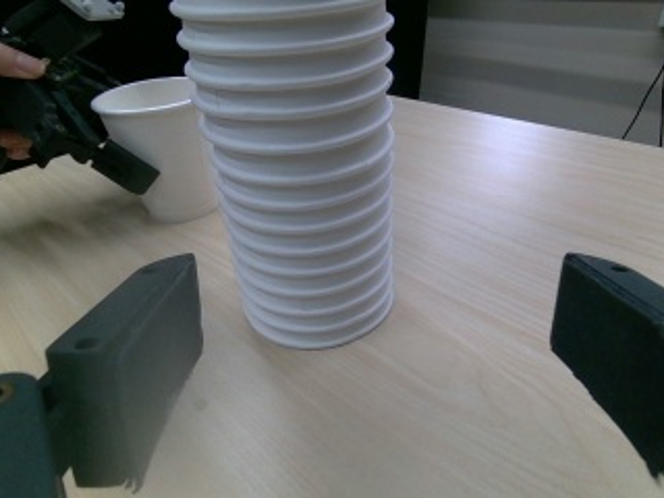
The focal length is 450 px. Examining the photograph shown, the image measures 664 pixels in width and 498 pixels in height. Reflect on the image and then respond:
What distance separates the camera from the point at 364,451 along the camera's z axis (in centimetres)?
18.4

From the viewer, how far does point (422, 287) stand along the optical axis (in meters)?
0.269

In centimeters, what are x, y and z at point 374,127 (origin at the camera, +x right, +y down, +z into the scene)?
(1.7, -4.9, 18.3)

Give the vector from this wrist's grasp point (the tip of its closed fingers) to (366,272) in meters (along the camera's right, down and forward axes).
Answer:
(0.007, 0.005, 0.108)

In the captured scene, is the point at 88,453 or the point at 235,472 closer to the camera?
the point at 88,453

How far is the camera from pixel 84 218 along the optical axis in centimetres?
37.2

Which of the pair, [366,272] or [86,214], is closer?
[366,272]

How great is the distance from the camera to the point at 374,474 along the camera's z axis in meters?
0.176

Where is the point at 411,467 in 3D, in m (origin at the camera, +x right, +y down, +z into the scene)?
(0.032, 0.086, 0.177)

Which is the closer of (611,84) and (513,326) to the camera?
(513,326)

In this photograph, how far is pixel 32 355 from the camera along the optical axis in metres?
0.244

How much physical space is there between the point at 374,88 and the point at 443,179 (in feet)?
0.733

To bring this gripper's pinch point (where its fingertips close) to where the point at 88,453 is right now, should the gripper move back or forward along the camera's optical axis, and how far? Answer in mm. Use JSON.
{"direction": "back", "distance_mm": 46}

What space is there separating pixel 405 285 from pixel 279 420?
113 mm

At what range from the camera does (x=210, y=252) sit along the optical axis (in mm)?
316

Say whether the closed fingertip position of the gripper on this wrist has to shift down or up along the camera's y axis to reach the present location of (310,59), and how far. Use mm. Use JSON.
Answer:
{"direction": "up", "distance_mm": 73}

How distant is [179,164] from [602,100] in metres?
1.484

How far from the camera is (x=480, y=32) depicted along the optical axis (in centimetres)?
156.3

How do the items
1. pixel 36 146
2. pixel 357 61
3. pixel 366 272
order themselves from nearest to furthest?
pixel 357 61, pixel 366 272, pixel 36 146

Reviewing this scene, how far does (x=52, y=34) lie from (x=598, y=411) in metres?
0.384

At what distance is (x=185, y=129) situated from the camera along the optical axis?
317mm

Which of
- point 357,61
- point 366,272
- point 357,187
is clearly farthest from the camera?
point 366,272

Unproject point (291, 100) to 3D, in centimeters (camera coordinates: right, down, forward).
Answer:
(-1.5, -5.4, 16.5)

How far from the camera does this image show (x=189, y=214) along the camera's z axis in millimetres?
354

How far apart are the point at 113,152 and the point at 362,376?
22.3cm

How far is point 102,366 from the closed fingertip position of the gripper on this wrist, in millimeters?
66

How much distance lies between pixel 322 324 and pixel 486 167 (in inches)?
9.97
